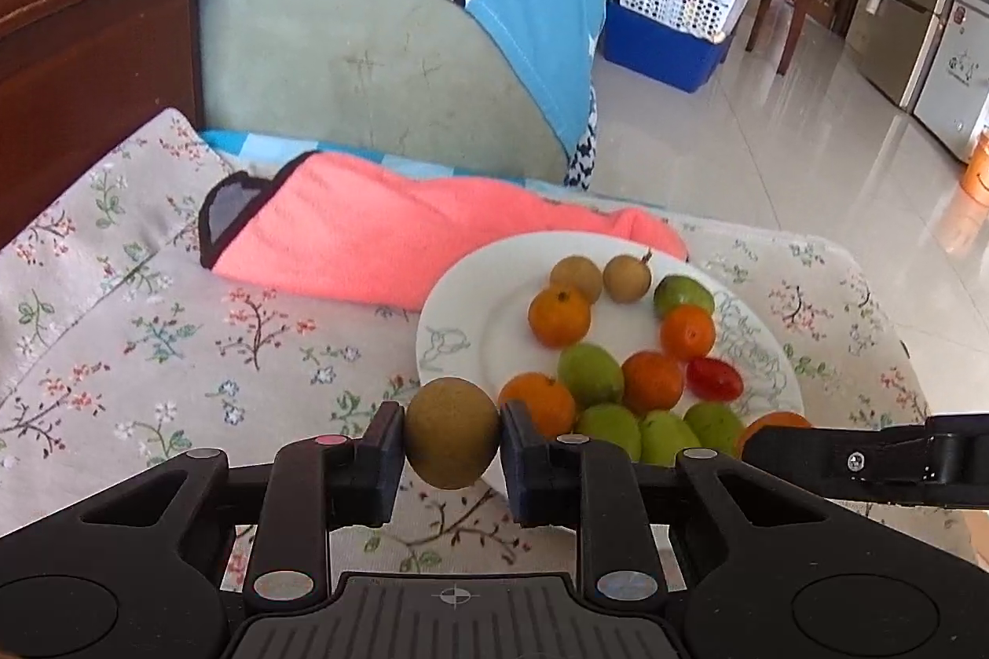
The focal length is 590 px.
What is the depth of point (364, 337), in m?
0.291
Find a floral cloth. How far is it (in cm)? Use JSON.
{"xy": [92, 356], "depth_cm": 25.3}
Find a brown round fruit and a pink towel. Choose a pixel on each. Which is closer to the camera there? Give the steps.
Brown round fruit: pixel (449, 419), depth ≈ 13.2 cm
Pink towel: pixel (345, 228), depth ≈ 32.0 cm
Depths: 13.2 < 32.0
Answer: brown round fruit
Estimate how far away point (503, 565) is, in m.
0.205
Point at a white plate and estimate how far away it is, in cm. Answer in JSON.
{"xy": [476, 334], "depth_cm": 28.6}
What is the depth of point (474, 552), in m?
0.208
